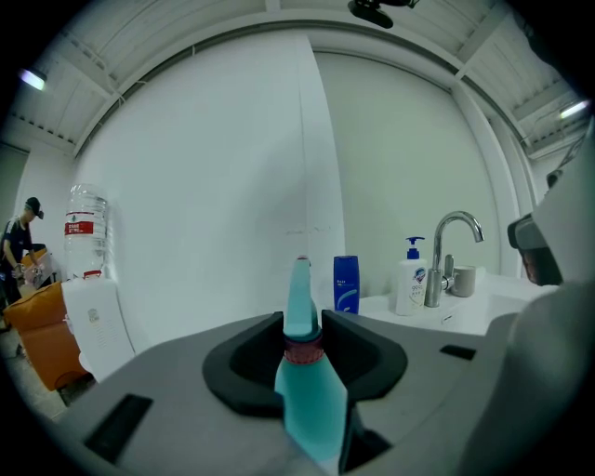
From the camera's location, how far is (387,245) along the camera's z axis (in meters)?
0.500

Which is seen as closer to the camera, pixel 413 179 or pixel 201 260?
pixel 201 260

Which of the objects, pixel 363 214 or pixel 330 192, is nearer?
pixel 330 192

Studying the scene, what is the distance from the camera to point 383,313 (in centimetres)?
31.6

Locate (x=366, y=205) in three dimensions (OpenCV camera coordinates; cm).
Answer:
(26.0, -13.0, 50.7)

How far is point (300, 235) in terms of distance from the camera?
36.4 centimetres

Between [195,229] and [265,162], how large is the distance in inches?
11.44

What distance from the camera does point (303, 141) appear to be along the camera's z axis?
0.377 m

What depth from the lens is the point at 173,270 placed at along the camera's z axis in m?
0.363

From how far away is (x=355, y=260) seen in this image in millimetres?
282

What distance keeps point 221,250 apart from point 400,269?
1.573 feet

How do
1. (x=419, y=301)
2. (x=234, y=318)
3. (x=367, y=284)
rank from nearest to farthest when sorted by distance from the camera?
(x=419, y=301) → (x=234, y=318) → (x=367, y=284)

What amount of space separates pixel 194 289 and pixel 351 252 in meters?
0.547

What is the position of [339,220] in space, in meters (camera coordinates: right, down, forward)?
(0.107, -0.050, 0.364)

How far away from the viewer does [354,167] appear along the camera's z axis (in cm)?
51.4

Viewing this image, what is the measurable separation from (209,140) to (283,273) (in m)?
0.515

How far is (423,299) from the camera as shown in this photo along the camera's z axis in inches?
11.24

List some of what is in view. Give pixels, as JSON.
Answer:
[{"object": "bottle", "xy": [311, 391]}]
